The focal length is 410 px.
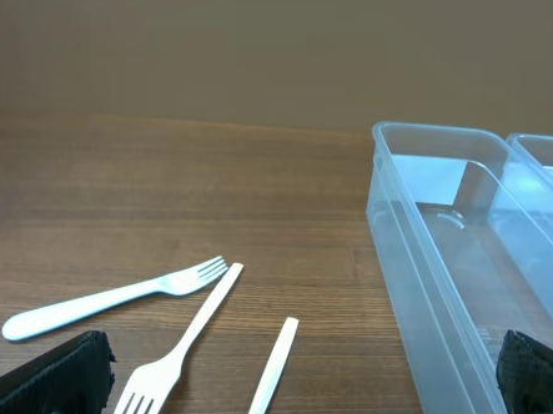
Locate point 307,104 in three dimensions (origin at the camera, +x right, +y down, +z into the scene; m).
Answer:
(0.047, -0.152, 0.598)

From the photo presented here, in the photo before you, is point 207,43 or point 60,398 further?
point 207,43

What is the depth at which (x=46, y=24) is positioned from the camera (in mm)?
550

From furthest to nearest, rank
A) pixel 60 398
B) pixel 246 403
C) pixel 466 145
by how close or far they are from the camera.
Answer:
pixel 466 145
pixel 246 403
pixel 60 398

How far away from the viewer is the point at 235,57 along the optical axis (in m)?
0.56

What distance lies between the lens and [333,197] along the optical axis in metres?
0.46

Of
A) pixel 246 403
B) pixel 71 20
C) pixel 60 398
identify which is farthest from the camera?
pixel 71 20

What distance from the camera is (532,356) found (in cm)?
7.8

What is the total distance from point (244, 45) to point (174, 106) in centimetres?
13.8

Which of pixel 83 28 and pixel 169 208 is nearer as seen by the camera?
pixel 169 208

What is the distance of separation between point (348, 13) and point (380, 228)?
0.31 meters

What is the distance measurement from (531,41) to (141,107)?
563 millimetres

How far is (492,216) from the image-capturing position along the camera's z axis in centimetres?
42.2

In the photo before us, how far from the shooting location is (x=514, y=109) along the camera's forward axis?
591 mm

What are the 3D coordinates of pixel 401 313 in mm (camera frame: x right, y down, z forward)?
(96, 82, 306)

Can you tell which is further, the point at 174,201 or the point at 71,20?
the point at 71,20

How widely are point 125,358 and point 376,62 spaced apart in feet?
1.58

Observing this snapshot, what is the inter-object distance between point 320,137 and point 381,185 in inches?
9.68

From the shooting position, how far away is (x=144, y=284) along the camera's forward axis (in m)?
0.33

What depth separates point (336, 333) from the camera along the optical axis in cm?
30.4

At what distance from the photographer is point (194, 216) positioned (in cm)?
41.7

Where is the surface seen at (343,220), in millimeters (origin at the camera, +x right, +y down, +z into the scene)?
(72, 14, 426)

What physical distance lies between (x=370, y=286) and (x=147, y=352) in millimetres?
184
